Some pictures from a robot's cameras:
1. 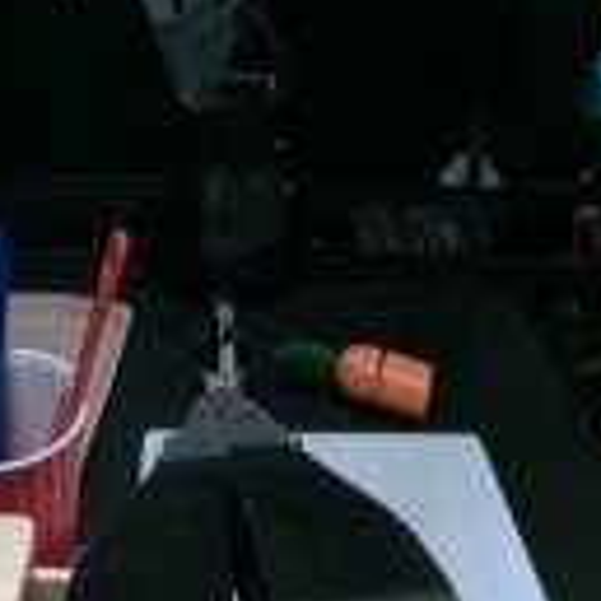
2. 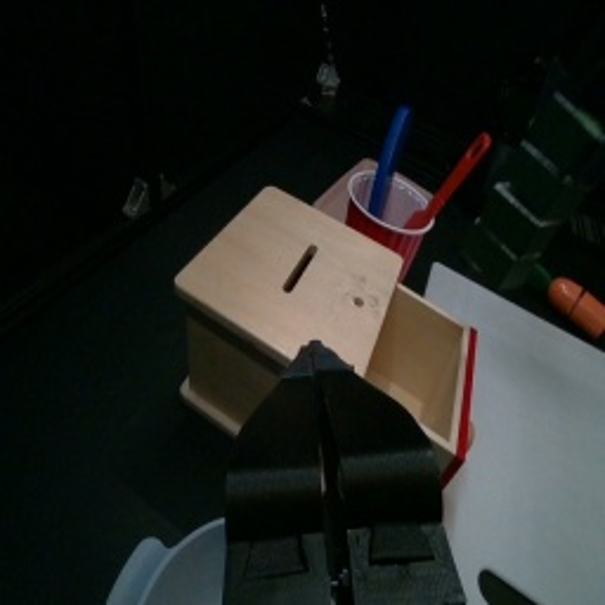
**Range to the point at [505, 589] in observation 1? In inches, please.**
Roughly 17.1 in

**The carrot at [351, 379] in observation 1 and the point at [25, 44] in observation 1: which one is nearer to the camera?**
The carrot at [351, 379] in observation 1

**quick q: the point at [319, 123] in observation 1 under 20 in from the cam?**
No

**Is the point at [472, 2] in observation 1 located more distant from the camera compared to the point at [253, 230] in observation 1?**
Yes

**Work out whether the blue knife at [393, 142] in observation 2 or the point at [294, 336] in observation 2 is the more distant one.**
The blue knife at [393, 142] in observation 2

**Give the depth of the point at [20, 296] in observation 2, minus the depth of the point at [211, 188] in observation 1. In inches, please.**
-13.1 in

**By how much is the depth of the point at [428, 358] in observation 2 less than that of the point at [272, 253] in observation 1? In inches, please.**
14.8 in

